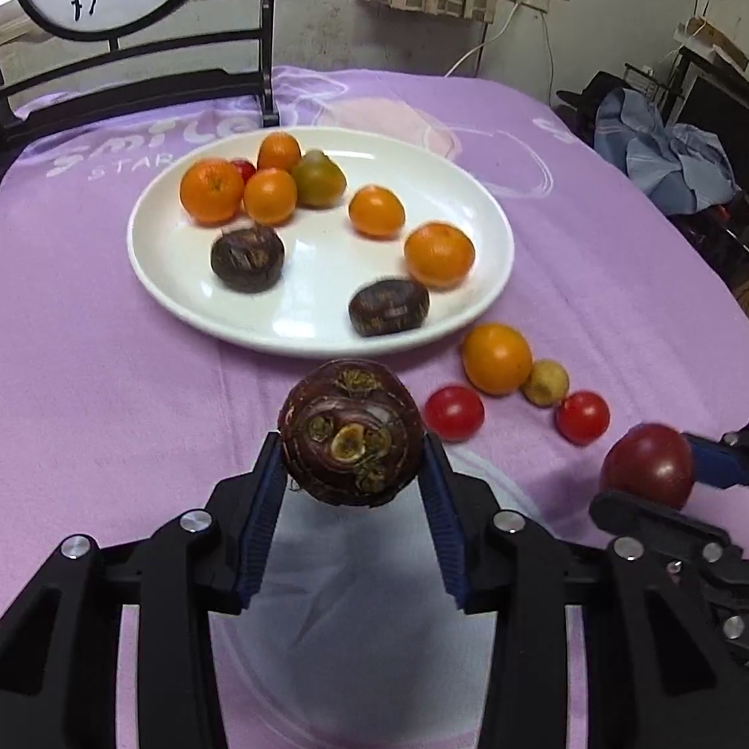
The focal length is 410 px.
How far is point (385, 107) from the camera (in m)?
0.418
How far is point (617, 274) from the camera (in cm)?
29.2
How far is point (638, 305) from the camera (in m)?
0.272
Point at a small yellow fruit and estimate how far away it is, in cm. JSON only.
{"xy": [547, 387], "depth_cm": 19.8}
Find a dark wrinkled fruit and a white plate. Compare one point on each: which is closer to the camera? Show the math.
Dark wrinkled fruit: at (351, 427), depth: about 10.5 cm
White plate: at (299, 318), depth: about 22.5 cm
Compare the depths: 10.5 < 22.5
Closer: dark wrinkled fruit
